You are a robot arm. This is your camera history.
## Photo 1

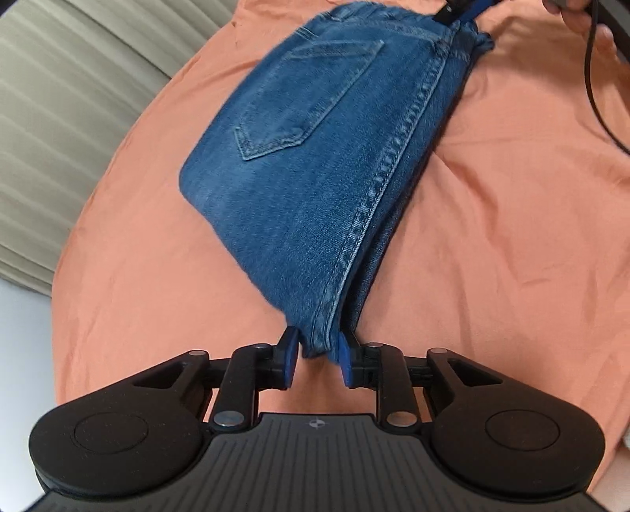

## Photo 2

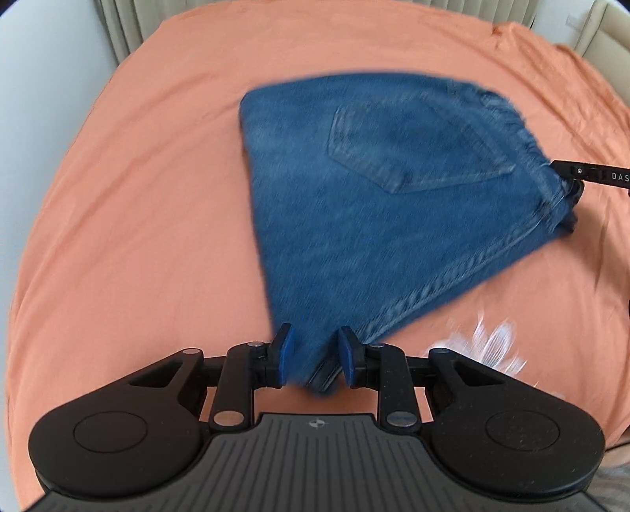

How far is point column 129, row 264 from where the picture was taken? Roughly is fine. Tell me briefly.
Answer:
I'd say 195 mm.
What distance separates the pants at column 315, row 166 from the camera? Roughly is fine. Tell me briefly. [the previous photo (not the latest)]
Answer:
Somewhere near 208 mm.
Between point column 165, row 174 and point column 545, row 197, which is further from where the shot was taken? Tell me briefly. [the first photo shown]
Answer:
I think point column 165, row 174.
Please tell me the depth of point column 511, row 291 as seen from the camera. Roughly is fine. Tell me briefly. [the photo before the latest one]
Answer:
Somewhere near 135 mm.
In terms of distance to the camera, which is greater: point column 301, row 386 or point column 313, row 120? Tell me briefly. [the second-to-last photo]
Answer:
Point column 313, row 120 is the farther one.
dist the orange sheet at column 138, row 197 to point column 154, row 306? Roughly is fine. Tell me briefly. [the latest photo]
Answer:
It comes to 106 mm.
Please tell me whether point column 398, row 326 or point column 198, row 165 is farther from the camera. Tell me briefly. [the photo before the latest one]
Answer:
I think point column 198, row 165.
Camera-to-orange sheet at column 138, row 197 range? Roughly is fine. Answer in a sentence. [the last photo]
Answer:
The orange sheet at column 138, row 197 sits about 223 mm away.
